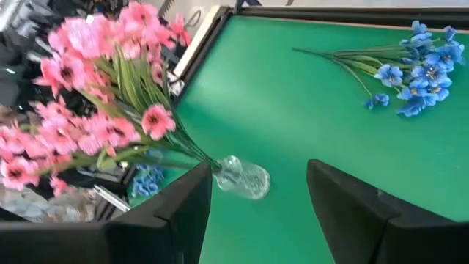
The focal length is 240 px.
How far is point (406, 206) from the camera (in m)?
0.062
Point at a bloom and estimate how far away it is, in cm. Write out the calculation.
Pixel: (158, 123)
Opposite edges: (144, 129), (170, 113)
Apparent span = √((170 - 144)² + (129 - 113)²) = 31 px
Real span ≈ 2.8 cm
Distance from the camera = focal length × real span / apparent span = 240 × 2.8 / 31 = 21.7 cm
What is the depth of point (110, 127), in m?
0.230
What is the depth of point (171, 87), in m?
0.842
